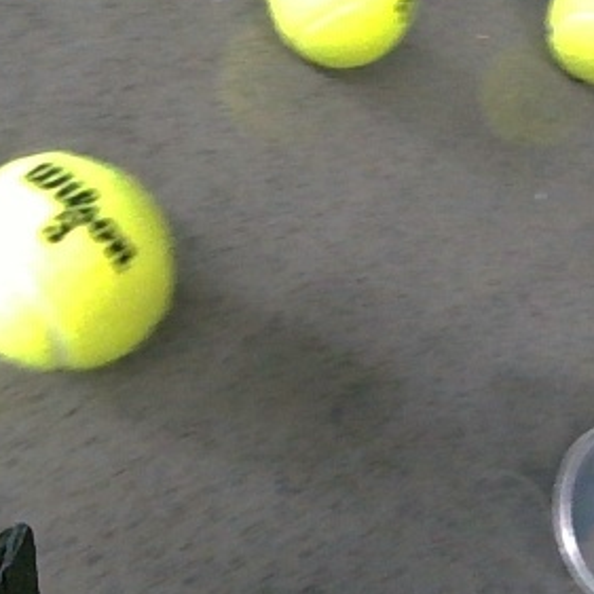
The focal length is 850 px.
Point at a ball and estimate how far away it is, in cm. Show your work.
Location: (60, 269)
Edge pixels: (59, 153), (59, 368)
Size in the image = 368 − 153 = 215 px
Real size ≈ 6.5 cm
Distance = focal length × real size ÷ size in the image = 850 × 6.5 ÷ 215 = 25.7 cm
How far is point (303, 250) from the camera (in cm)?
35.6
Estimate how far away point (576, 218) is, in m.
0.454
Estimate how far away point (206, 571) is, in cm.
28.7
